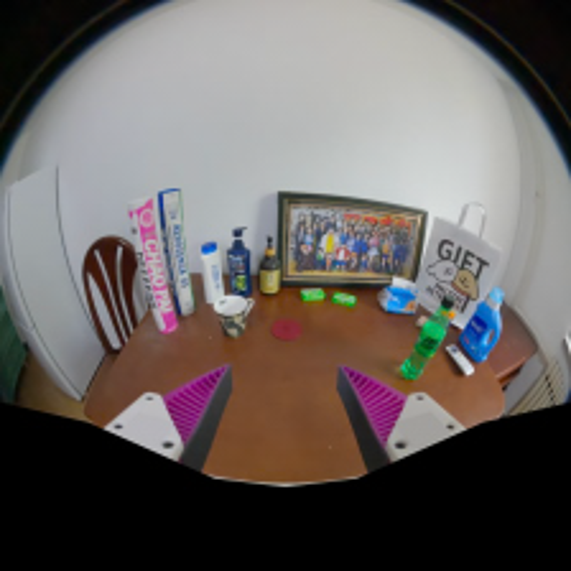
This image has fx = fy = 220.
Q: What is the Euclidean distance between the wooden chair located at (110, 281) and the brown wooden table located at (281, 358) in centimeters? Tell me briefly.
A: Just about 80.6 cm.
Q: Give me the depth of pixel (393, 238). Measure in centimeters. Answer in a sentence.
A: That's 81.5 cm.
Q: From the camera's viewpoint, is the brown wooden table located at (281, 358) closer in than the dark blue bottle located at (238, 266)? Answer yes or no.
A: Yes.
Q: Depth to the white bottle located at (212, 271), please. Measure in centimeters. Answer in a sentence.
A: It's 69.5 cm away.
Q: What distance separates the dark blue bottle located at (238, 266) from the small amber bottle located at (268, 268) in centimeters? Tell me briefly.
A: Around 10.3 cm.
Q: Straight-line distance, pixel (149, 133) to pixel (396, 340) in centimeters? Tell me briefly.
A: Roughly 119.1 cm in a straight line.
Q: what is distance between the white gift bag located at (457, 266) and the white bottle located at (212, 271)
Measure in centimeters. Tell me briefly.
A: Somewhere around 85.6 cm.
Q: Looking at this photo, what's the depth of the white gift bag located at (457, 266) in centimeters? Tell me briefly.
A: 62.0 cm, roughly.
